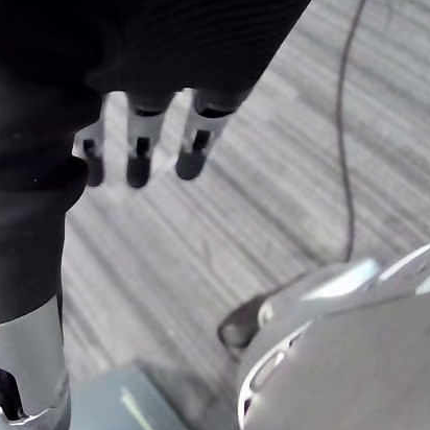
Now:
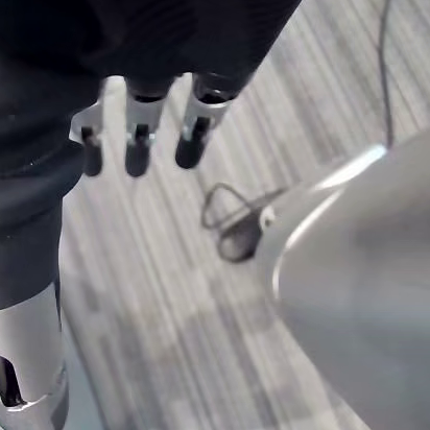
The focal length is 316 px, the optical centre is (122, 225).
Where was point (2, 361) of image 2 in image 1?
on the gripper
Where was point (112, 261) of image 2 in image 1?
[204, 335]
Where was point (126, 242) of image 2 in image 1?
[214, 308]
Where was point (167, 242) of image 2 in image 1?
[263, 294]
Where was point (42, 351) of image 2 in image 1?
on the gripper
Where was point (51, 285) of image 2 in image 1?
on the gripper
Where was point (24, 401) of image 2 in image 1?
on the gripper
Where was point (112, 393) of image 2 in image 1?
out of view
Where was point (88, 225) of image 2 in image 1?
[161, 302]
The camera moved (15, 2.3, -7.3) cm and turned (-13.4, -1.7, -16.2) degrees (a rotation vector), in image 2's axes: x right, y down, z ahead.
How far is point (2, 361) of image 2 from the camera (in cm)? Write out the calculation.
Match in image 1: it moves with the camera, so can't triangulate
Estimated depth ≈ 7.2 cm
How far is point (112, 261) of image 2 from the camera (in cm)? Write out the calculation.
Match in image 1: (204, 335)
Lens distortion: small
With the camera's turn undone = (204, 335) rotated by (13.4, 1.7, 16.2) degrees = (187, 277)
Parallax in x = 187 − 112 = 75 px
Pixels from centre = 187 − 122 = 65 px
Depth = (focal length × move right − pixels from centre × move ahead) / parallax = (316 × 15 − 65 × (-7.3)) / 75 = (4740 − (-474.5)) / 75 = 5214.5 / 75 = 69.5 cm
